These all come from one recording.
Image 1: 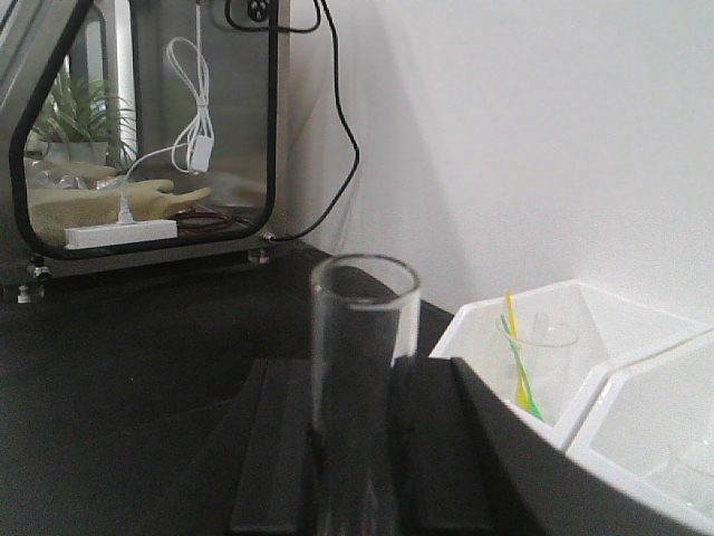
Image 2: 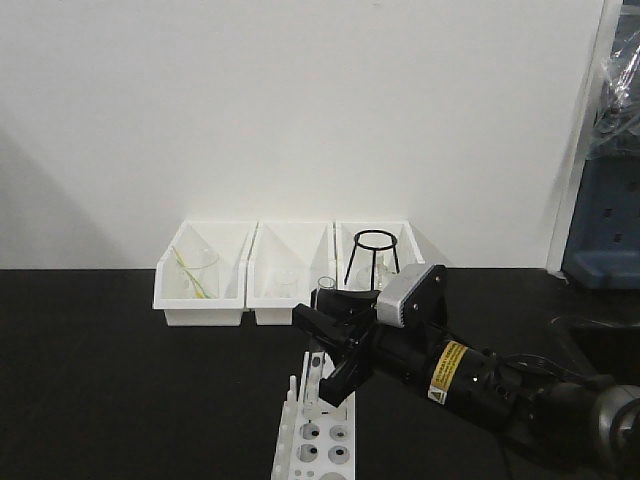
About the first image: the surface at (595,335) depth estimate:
64.5 cm
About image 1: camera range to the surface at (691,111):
55.4 cm
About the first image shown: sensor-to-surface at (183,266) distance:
93.6 cm
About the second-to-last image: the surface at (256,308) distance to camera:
81.8 cm
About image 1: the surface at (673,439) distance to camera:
48.9 cm
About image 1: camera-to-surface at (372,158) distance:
98.1 cm
